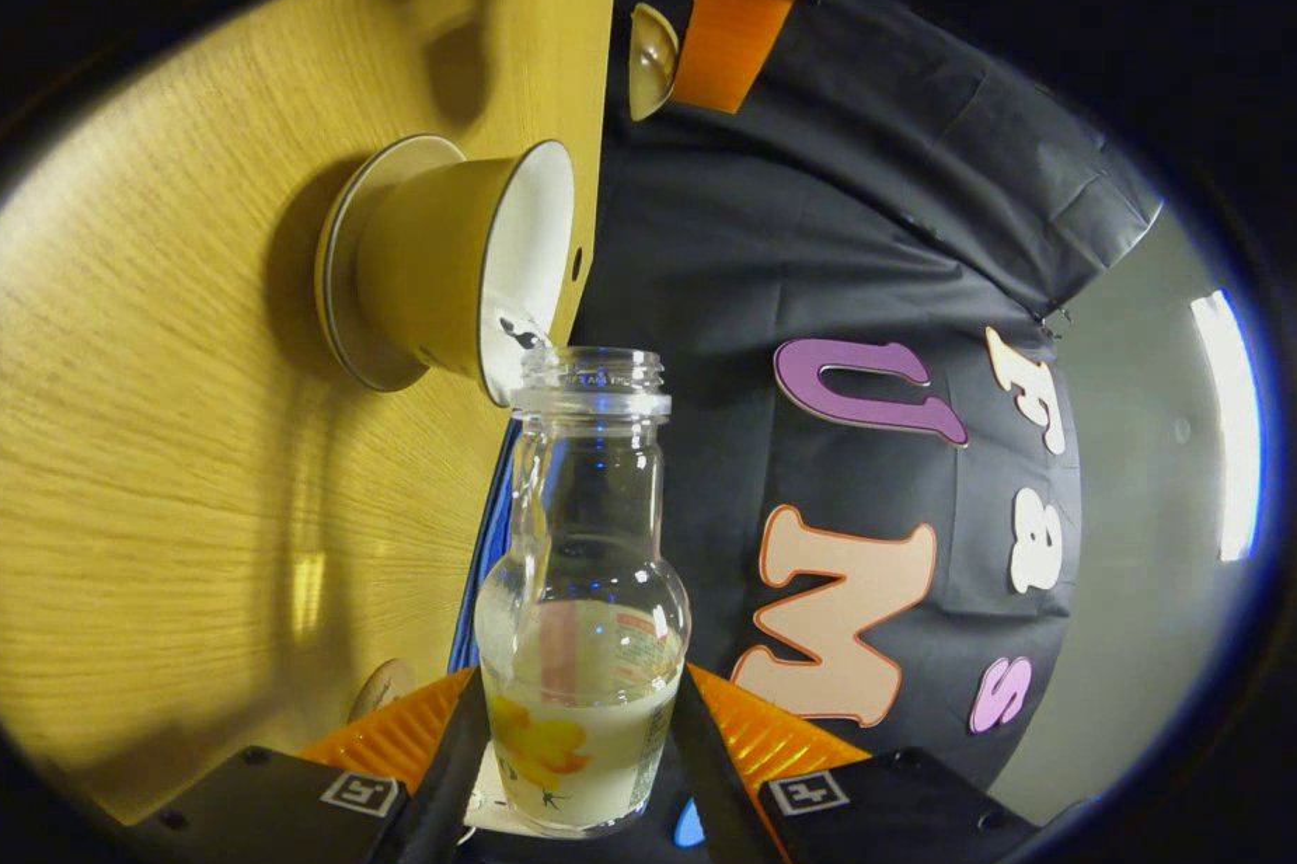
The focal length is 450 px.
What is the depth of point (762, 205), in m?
0.566
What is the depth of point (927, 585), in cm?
50.7
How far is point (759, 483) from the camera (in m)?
0.562
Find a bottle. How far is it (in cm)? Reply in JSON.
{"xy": [582, 615], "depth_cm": 9.0}
